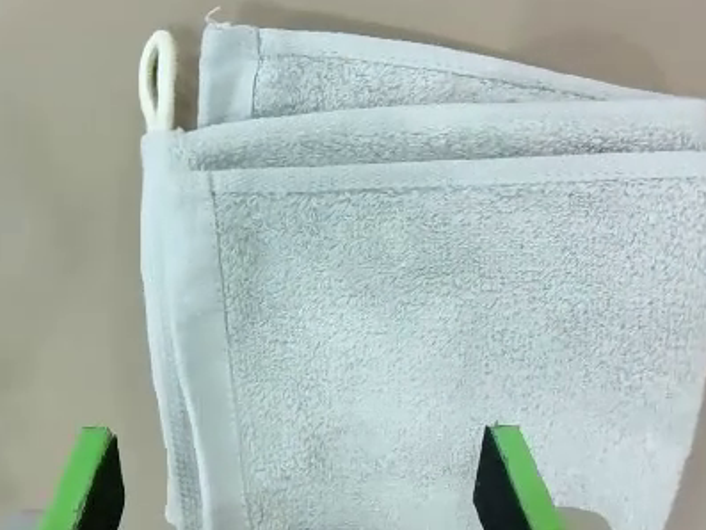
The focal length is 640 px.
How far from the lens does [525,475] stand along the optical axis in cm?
11.6

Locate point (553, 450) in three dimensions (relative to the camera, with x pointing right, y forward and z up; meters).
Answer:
(0.068, 0.204, -0.062)

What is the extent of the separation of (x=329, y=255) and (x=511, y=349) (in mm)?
65

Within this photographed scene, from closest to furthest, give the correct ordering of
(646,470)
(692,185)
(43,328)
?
1. (692,185)
2. (646,470)
3. (43,328)

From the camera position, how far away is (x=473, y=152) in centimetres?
18.7

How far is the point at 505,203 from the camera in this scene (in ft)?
0.620

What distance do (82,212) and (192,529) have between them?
12.4cm

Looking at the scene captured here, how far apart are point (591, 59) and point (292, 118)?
94 mm

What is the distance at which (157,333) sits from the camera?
209 mm

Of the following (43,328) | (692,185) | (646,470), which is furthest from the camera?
(43,328)

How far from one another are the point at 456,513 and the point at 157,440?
4.54 inches

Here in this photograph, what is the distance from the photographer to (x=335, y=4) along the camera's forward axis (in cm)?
18.9

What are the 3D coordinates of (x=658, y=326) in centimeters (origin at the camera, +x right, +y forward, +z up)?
(9.9, 19.1, -1.9)

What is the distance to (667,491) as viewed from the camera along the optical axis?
0.200m

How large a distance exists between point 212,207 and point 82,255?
0.201ft

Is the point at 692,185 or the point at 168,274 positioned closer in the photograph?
the point at 692,185

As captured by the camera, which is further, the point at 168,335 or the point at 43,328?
the point at 43,328

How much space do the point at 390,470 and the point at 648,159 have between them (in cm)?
13.1

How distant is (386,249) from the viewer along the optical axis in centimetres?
19.7

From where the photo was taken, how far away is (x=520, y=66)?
7.30 inches

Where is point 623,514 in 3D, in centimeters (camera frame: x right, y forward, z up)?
(9.7, 20.4, -8.7)

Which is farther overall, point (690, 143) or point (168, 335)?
point (168, 335)

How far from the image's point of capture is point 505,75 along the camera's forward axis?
18.6 cm
